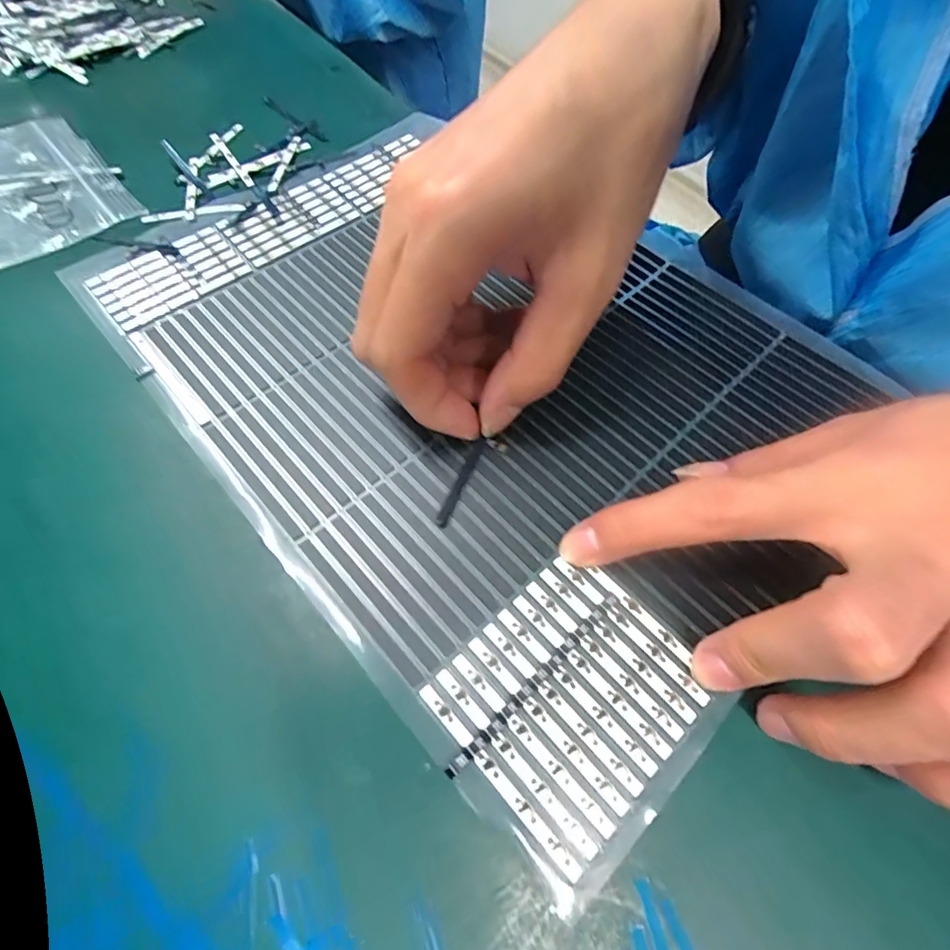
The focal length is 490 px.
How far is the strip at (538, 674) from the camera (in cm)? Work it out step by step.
Opposite edges: (533, 582), (597, 789)
Real size ≈ 6.5 cm
Size in pixels = √((597 - 533)² + (789 - 582)²) = 217 px
Depth = focal length · real size / size in pixels = 490 · 6.5 / 217 = 14.7 cm
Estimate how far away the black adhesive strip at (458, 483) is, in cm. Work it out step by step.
Opposite edges: (483, 437), (438, 527)
Real size ≈ 3.7 cm
Size in pixels = √((483 - 438)² + (527 - 437)²) = 101 px
Depth = focal length · real size / size in pixels = 490 · 3.7 / 101 = 18.0 cm
